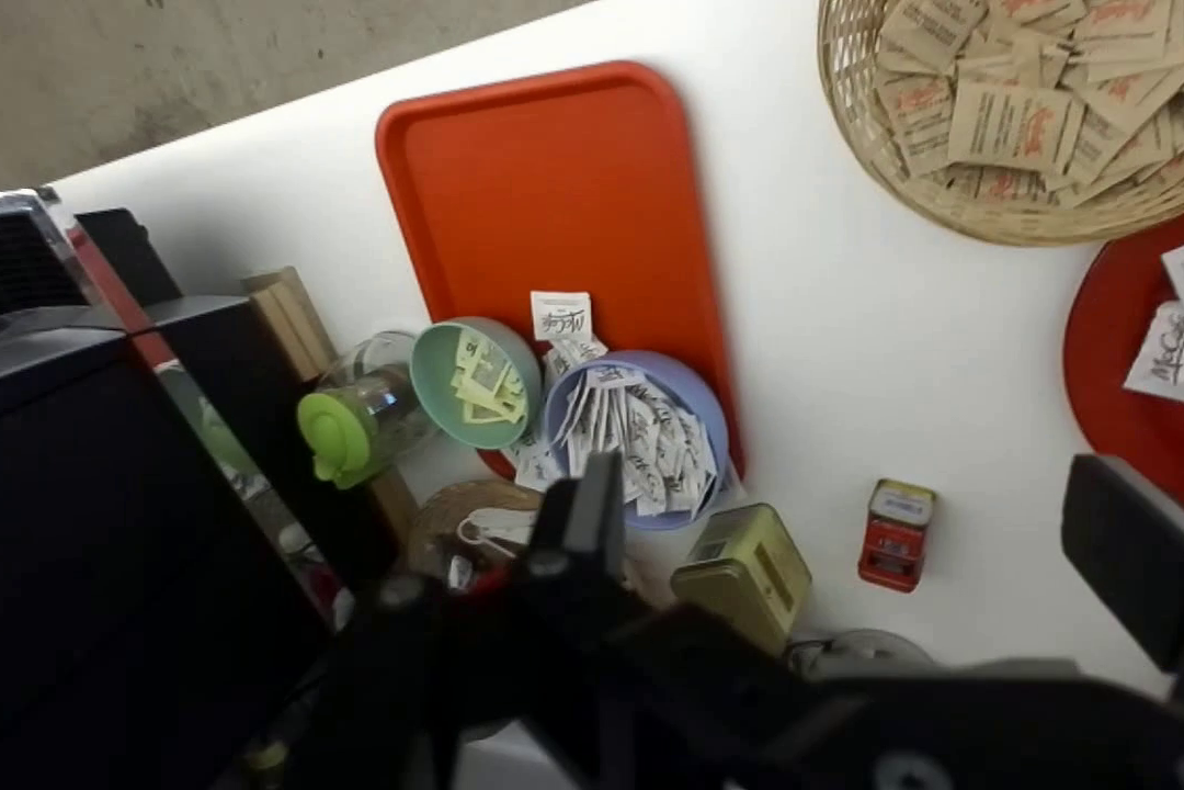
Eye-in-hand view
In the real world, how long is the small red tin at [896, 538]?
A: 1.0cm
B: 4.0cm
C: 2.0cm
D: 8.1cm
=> D
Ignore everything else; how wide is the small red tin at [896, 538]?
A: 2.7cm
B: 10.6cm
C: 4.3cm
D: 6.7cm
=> C
